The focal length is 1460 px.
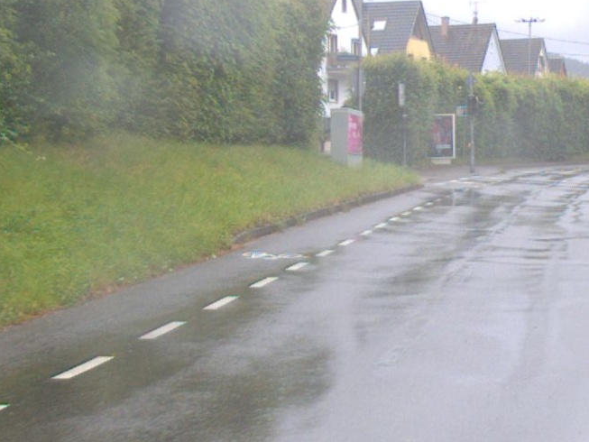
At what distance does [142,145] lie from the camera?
2773cm

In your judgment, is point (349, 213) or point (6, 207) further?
point (349, 213)

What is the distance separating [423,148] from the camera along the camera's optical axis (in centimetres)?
6142

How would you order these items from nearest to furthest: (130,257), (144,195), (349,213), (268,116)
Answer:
(130,257), (144,195), (349,213), (268,116)

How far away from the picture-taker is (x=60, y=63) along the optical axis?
23.2 meters

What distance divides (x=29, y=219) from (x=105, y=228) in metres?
1.05

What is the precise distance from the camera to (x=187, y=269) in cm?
1813

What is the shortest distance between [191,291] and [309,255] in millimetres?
4253

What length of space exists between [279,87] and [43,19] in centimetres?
1777

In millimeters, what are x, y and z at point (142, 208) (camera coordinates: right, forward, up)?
(-2118, 21322, 173)

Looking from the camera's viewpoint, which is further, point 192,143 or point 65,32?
point 192,143

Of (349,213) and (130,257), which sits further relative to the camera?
(349,213)

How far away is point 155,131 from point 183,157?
1.27 metres

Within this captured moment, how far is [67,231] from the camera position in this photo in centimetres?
1725

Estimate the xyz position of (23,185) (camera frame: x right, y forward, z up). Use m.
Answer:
(-3.49, 19.94, 0.46)

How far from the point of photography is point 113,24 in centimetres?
2424

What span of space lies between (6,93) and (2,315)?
9.38 metres

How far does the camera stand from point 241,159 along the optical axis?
3166 centimetres

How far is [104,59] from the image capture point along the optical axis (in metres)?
23.5

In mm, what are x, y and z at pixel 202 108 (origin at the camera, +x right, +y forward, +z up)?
(-1952, 32230, 2334)

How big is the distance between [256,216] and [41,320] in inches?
406

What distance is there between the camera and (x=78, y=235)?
17.3 m

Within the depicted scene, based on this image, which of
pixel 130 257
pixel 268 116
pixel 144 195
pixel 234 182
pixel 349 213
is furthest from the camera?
pixel 268 116
